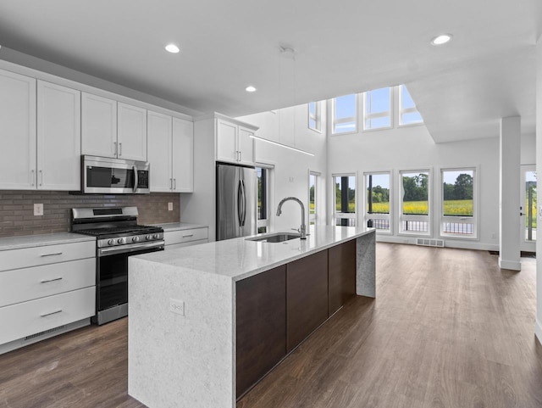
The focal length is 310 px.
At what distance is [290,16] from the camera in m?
2.43

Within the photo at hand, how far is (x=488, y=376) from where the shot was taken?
2154 mm

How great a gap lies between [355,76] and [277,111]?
3.57 meters

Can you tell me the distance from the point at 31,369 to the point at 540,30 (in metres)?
4.78

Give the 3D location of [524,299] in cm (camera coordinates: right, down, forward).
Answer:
(308, 115, 381)

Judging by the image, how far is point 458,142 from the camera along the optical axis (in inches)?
303

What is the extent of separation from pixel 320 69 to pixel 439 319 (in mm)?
2863

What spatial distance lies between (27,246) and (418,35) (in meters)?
3.70

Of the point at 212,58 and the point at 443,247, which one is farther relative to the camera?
the point at 443,247

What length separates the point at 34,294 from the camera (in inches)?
103

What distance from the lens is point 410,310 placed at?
3.40 metres

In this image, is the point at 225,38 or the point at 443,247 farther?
the point at 443,247

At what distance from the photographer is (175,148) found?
4.18 metres

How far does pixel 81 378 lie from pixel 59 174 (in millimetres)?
1838

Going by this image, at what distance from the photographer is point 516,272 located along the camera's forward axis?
514 centimetres

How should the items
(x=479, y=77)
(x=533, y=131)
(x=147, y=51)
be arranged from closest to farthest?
(x=147, y=51) < (x=479, y=77) < (x=533, y=131)

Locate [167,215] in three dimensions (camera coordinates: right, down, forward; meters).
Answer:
(-1.49, 0.16, 4.50)

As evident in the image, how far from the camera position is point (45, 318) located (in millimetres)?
2674

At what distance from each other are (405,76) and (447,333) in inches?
108

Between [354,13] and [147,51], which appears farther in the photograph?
[147,51]

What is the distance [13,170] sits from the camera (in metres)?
2.65

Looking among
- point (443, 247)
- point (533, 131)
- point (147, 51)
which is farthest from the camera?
point (443, 247)

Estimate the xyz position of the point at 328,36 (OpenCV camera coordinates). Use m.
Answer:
(0.50, -1.45, 2.72)
